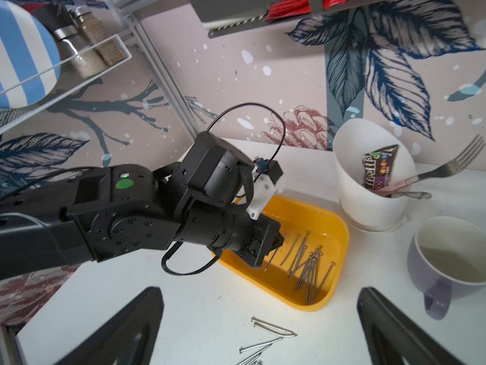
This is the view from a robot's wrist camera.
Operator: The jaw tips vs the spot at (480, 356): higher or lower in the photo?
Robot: Higher.
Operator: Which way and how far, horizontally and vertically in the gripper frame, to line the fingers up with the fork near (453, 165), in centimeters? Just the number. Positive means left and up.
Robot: (-27.0, -2.2)
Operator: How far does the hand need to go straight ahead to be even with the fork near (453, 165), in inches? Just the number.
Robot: 8.0
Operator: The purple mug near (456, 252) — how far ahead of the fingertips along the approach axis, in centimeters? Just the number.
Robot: 15.8
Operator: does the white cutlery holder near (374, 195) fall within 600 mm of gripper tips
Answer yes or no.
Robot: Yes.
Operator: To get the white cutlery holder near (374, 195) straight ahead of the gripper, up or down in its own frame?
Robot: down
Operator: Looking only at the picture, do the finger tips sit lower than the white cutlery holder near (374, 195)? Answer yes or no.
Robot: Yes.
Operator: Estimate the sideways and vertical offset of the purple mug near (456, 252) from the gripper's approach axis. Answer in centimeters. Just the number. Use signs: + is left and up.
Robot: (-27.9, -12.7)
